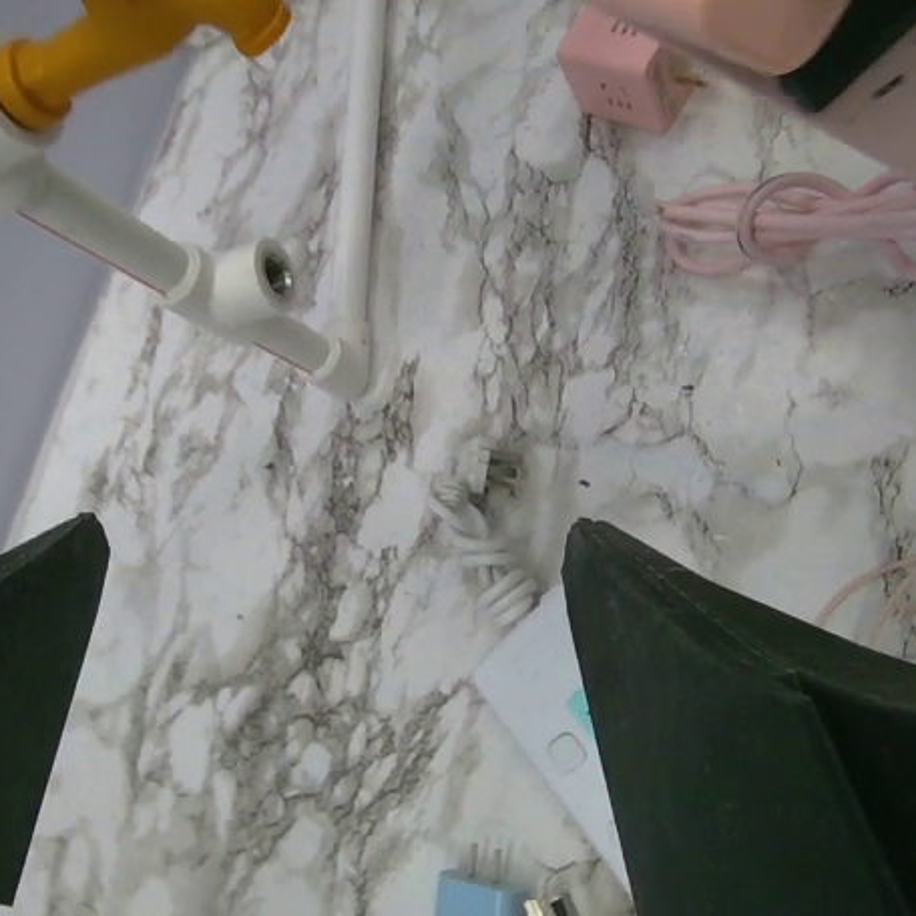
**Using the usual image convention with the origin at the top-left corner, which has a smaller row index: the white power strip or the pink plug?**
The pink plug

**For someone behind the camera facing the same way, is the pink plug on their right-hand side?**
Yes

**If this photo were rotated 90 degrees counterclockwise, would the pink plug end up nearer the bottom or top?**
Top

